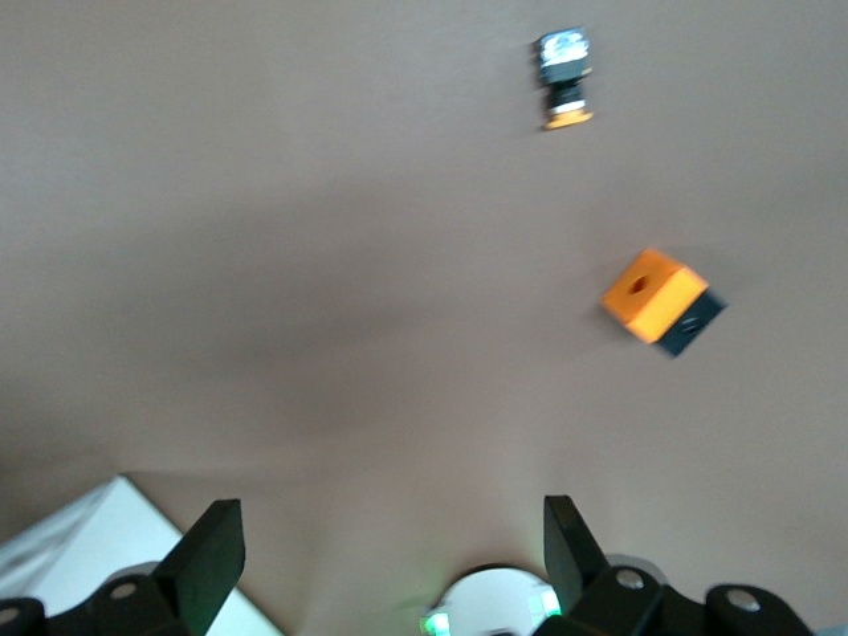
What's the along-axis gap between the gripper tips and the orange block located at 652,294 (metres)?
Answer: 0.321
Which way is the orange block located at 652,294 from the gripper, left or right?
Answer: right
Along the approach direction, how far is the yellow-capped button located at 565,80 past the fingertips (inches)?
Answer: 12.1
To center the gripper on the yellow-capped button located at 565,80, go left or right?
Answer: right
